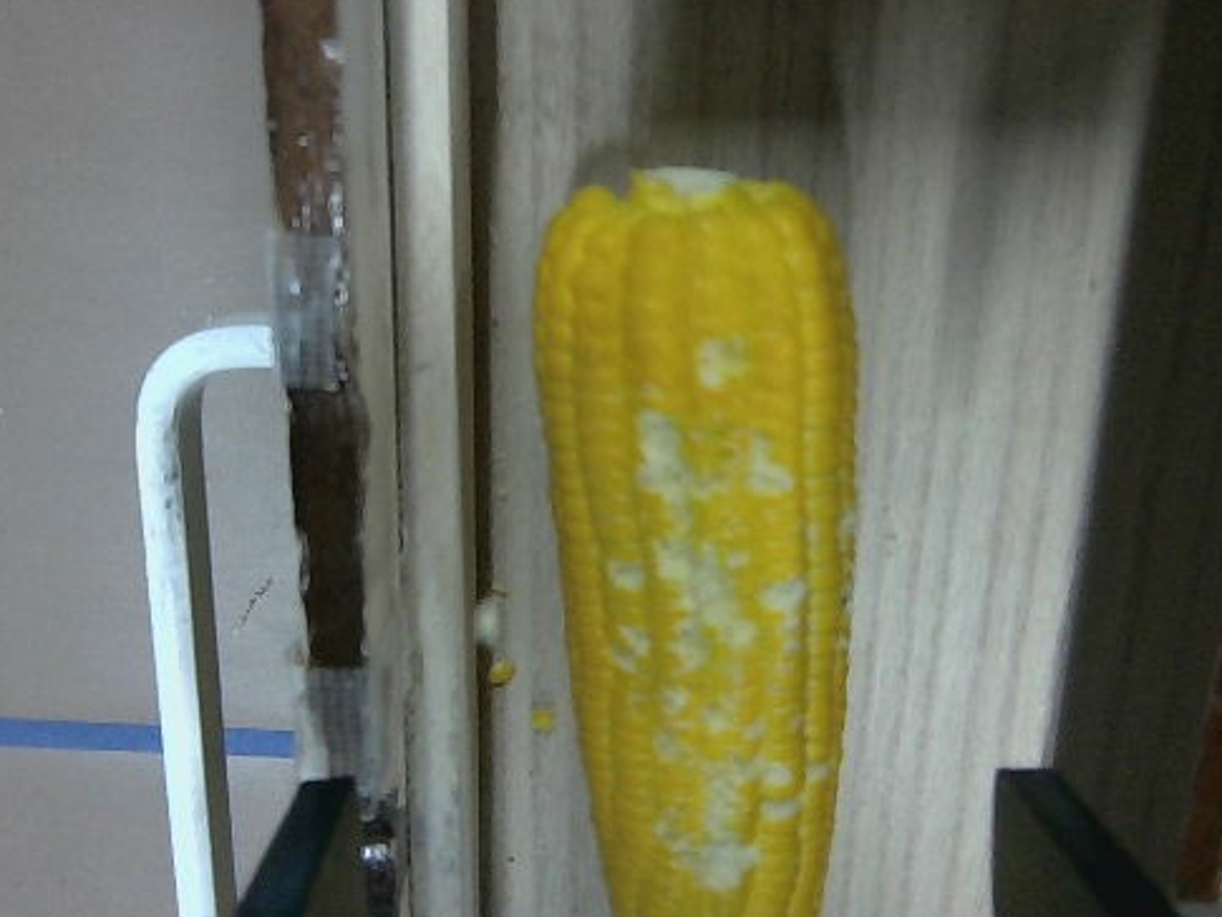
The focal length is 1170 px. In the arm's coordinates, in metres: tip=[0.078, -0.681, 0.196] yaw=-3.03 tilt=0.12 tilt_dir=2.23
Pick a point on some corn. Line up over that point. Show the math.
Corn: at (691, 323)
Spot straight below the gripper: (638, 679)
Error right in the image ~ 0.008 m
Error up in the image ~ 0.062 m
Image right, in the arm's axes = (cos(yaw), sin(yaw)) = (cos(-3.03), sin(-3.03)) = (-0.994, -0.111)
Image up, in the arm's axes = (-sin(yaw), cos(yaw)) = (0.111, -0.994)
Move = error right * image right + error up * image up = 0.008 * (-0.994, -0.111) + 0.062 * (0.111, -0.994) = (-0.001, -0.063) m
Target = tip + move = (0.078, -0.681) + (-0.001, -0.063) = (0.077, -0.744) m
Length of the move = sqrt((-0.001)**2 + (-0.063)**2) = 0.063 m
Lined up already (within 0.02 m)? 0.063 >= 0.02, so no
